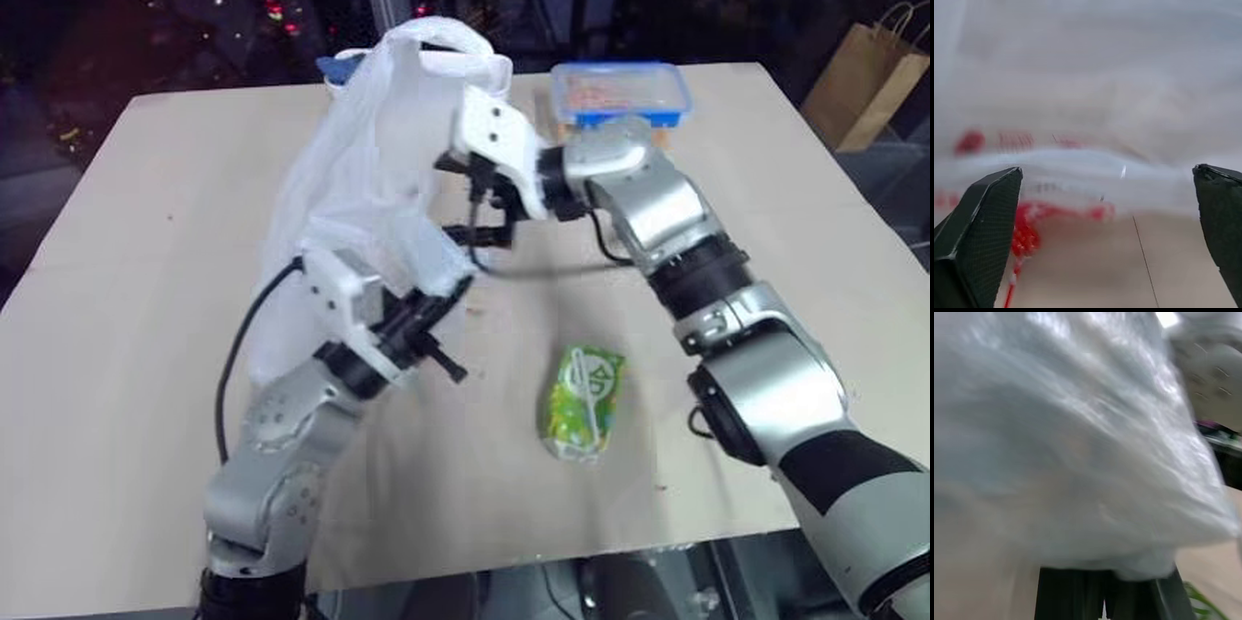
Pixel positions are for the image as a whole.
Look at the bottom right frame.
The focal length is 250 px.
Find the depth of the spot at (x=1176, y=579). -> The z-distance from the camera to the spot at (x=1176, y=579) is 60 millimetres.
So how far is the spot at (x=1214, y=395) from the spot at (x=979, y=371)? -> As the crow flies, the spot at (x=1214, y=395) to the spot at (x=979, y=371) is 124 millimetres.
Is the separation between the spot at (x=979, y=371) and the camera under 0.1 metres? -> yes
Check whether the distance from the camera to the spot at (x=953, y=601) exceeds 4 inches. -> yes
